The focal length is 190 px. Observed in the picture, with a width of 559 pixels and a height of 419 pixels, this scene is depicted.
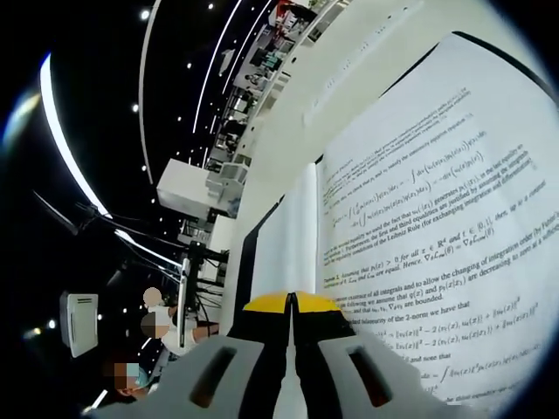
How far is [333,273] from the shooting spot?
0.351 ft

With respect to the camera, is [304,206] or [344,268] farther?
[304,206]

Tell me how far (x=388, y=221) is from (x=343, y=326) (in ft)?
0.179

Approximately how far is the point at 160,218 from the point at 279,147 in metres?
5.548

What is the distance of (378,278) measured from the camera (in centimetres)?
7.7

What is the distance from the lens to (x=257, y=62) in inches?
158.07

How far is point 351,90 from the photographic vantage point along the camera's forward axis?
0.565 ft

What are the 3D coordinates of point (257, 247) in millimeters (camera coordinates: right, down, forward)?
(-50, 57, 303)

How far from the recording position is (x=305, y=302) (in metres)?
0.094

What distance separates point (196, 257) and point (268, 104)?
2629mm

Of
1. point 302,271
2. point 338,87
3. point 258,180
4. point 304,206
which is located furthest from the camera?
point 258,180

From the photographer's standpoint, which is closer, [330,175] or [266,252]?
[330,175]

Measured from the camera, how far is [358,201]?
0.106m

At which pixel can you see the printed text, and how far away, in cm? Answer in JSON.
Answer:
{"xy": [419, 245], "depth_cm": 6.3}

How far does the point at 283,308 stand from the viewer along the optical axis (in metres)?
0.086

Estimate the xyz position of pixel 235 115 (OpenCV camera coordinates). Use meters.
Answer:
(-1.543, -2.916, 4.797)

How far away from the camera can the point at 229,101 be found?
461.6cm

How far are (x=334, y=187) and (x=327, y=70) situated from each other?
29.7 cm
